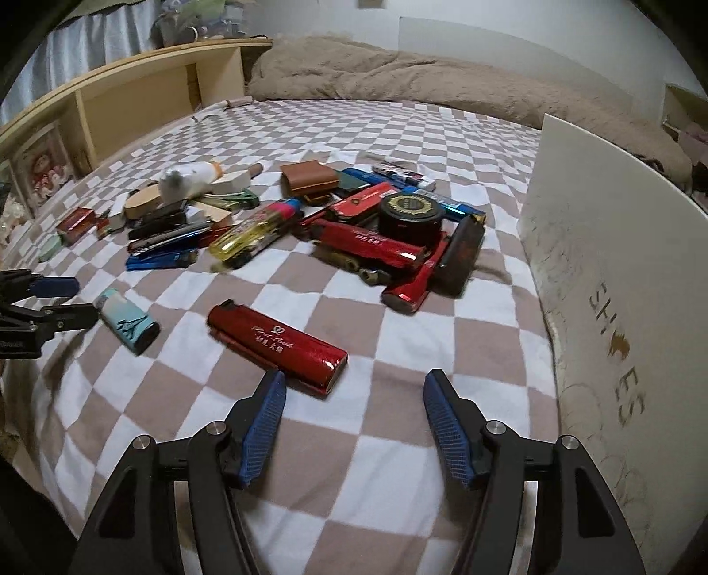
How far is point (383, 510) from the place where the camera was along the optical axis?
0.078m

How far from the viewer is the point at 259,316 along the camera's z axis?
135 mm

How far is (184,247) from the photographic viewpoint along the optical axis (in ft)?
0.639

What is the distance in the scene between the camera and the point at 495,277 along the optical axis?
0.166 meters

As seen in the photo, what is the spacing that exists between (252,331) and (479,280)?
140 mm

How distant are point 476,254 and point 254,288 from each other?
15.1 cm

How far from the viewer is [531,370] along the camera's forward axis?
118 mm

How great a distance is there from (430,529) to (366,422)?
5.3 cm

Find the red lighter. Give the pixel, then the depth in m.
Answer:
(278,343), 0.122 m

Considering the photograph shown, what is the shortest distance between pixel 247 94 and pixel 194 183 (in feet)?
3.102

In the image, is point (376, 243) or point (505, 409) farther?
point (376, 243)

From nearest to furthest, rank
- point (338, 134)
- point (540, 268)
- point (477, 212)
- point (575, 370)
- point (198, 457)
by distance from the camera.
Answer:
point (198, 457), point (575, 370), point (540, 268), point (477, 212), point (338, 134)

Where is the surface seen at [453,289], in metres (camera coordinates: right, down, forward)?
(0.057, -0.009, 0.156)

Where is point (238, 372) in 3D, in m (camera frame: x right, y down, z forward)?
(-0.058, 0.033, 0.121)

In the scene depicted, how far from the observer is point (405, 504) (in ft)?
0.261

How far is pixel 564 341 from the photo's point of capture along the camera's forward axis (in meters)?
0.114

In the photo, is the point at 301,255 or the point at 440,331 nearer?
the point at 440,331

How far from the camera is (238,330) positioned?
129mm
